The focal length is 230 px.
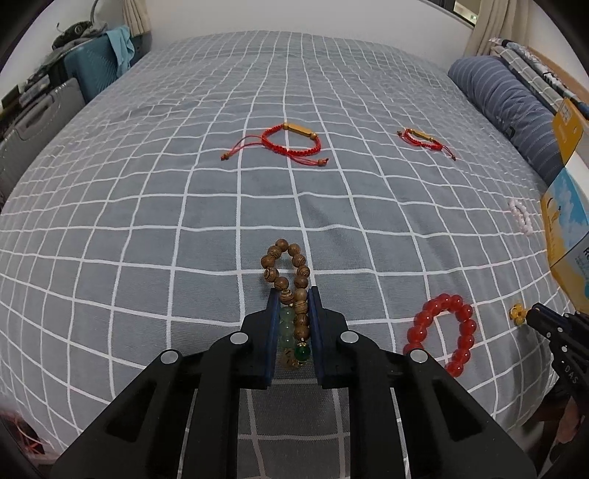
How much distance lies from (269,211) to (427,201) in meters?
0.161

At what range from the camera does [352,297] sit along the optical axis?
0.145m

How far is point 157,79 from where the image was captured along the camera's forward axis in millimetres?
443

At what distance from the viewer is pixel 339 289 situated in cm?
14.8

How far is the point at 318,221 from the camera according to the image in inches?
6.99

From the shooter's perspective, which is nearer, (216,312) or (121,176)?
(216,312)

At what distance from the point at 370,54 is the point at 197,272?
98.4 cm

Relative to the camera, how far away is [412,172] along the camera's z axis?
9.00 inches

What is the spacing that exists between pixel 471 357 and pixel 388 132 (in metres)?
0.302

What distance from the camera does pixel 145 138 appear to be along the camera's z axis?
9.57 inches

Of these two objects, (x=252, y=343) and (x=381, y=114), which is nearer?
(x=252, y=343)

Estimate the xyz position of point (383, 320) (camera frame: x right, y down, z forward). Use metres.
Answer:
(0.062, 0.054, 0.139)

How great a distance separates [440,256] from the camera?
0.170 m

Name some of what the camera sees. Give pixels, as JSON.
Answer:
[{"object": "wooden bead bracelet", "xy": [291, 287]}]

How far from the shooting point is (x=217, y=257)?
153mm

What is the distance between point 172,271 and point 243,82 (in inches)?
17.09

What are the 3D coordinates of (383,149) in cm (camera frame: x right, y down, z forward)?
(11.4, -11.6, 25.0)
